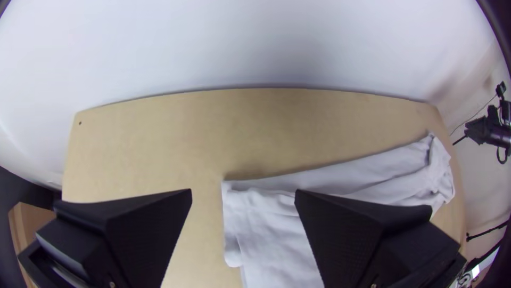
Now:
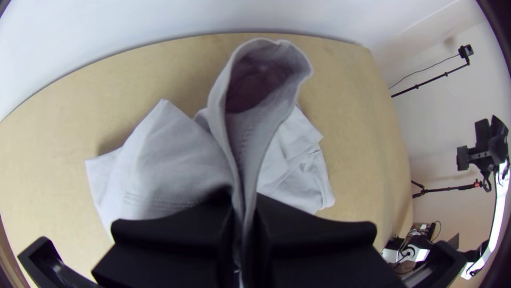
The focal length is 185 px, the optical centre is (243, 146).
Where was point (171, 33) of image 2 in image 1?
[334, 83]
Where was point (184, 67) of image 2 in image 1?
[354, 116]
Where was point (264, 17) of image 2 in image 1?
[387, 83]
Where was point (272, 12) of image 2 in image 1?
[392, 79]
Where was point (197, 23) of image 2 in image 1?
[352, 80]
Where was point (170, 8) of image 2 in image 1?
[346, 62]
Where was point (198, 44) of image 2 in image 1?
[356, 98]
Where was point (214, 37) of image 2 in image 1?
[363, 95]
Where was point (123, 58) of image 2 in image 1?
[304, 94]
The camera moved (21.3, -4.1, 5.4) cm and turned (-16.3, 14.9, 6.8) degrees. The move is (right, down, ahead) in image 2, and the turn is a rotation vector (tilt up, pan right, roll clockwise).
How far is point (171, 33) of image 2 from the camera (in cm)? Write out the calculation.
Same point in image 1: (334, 83)
Lens distortion: too large to triangulate
Depth: about 27.1 cm
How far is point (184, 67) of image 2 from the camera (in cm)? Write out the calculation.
Same point in image 1: (354, 116)
Lens distortion: too large to triangulate
Depth: about 26.5 cm
